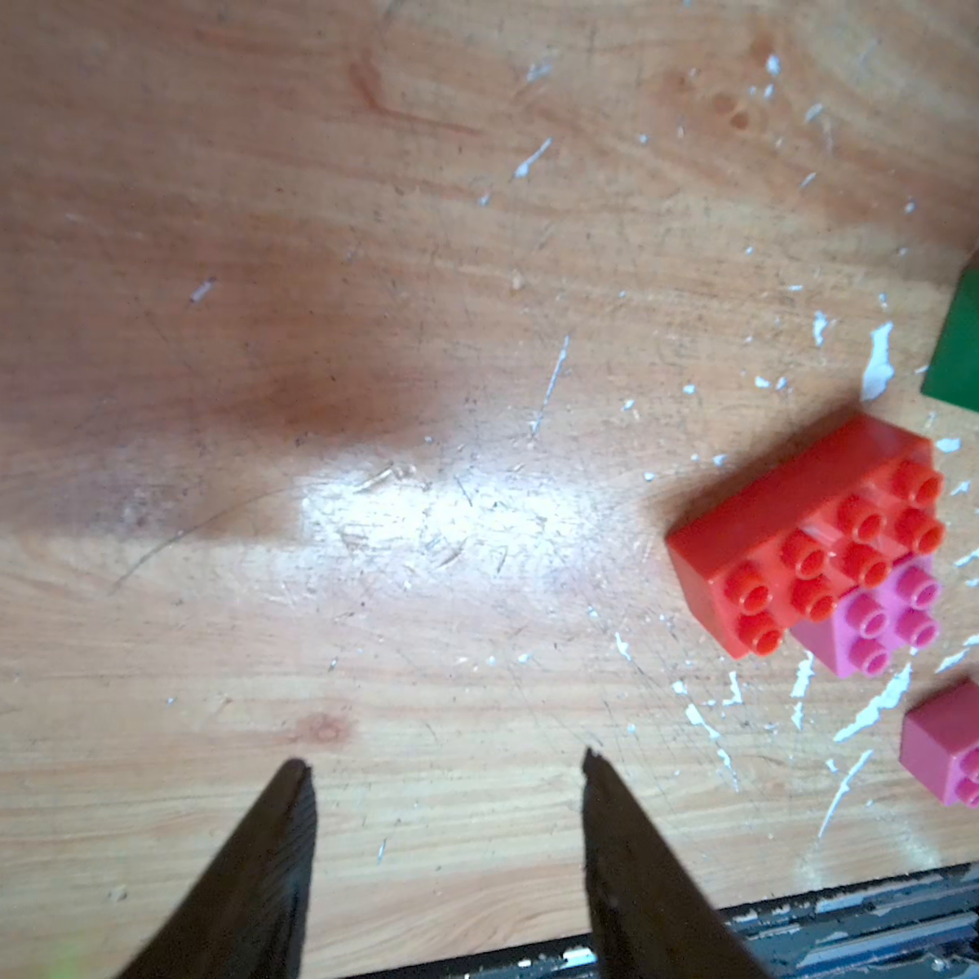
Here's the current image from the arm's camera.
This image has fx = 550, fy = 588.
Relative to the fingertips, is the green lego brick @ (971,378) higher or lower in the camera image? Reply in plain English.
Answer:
The green lego brick @ (971,378) is higher in the camera image.
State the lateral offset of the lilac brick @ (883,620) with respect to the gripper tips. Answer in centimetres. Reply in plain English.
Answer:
Measured sideways from the fingers, the position of the lilac brick @ (883,620) is 12.2 centimetres to the right.
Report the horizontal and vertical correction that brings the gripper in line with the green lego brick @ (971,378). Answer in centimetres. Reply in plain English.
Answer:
Lining the jaws up with the green lego brick @ (971,378) requires a translation of 13.6 centimetres to the right and 4.5 centimetres up.
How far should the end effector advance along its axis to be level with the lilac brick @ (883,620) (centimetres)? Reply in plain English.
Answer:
The forward offset of the lilac brick @ (883,620) from the gripper's fingertips along the tool axis is 5.5 centimetres.
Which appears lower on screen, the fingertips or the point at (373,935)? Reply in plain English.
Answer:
In the photo, the point at (373,935) appears lower than the fingertips.
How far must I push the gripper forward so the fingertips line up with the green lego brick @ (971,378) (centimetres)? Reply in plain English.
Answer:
Along where the gripper points, the separation between its tips and the green lego brick @ (971,378) is 7.3 centimetres.
